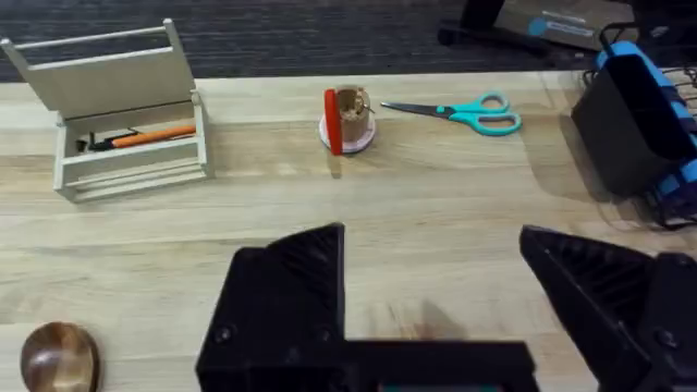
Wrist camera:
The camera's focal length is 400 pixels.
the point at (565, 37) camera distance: 181 centimetres
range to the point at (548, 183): 56 centimetres
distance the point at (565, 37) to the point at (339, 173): 177 centimetres
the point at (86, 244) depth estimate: 49 centimetres
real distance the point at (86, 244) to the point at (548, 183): 62 centimetres
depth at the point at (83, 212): 51 centimetres
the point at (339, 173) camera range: 55 centimetres
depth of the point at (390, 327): 46 centimetres
